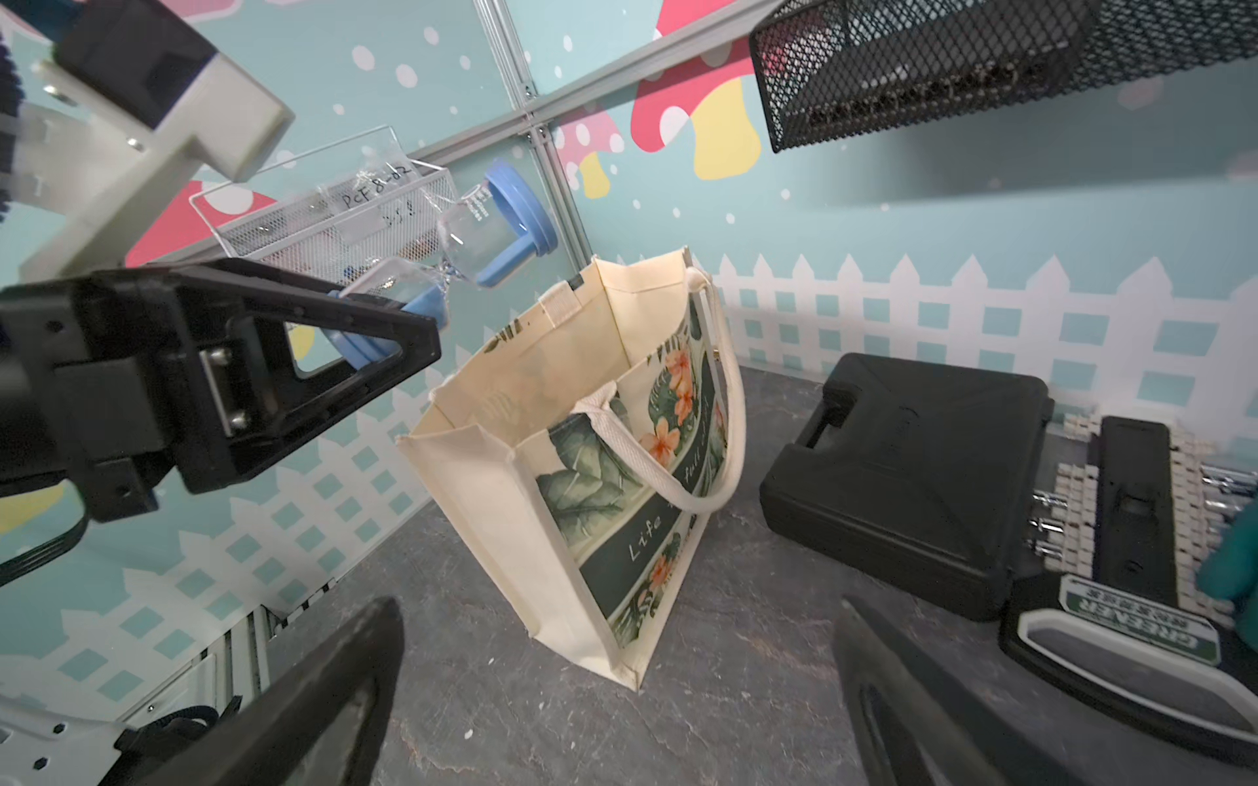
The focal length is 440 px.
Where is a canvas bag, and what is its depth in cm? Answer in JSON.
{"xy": [544, 443], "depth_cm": 27.8}
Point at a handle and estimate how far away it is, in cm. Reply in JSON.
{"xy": [609, 430], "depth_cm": 28.4}
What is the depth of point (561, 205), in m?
0.84
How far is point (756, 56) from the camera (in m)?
0.32
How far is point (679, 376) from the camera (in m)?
0.34
